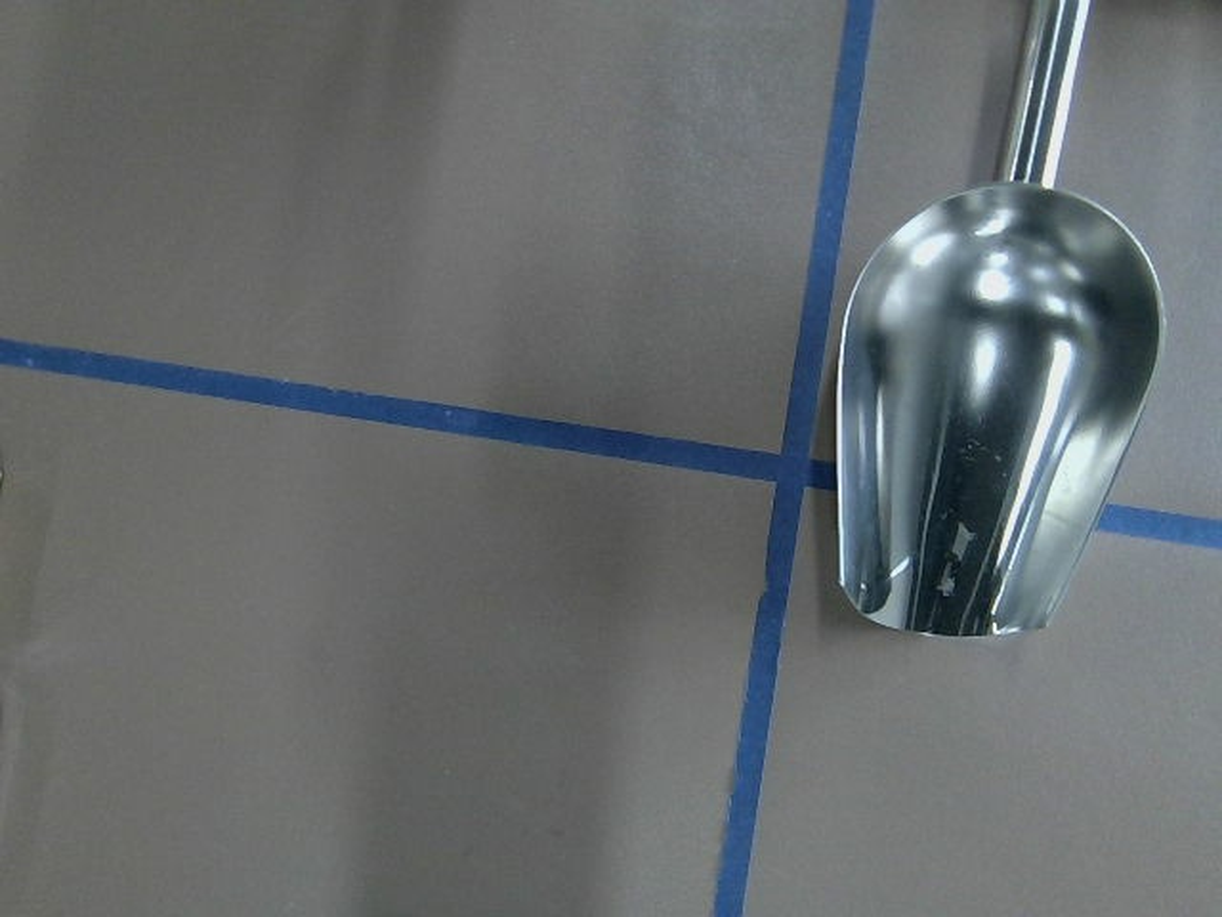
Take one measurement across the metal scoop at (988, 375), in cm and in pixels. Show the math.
True size ~ 19.3 cm
Opposite edges: (911, 630), (1066, 121)
Size in the image = sqrt((1066 - 911)**2 + (630 - 121)**2) = 532 px
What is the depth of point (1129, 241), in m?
0.269
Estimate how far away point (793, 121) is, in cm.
32.6
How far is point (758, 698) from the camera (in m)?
0.311
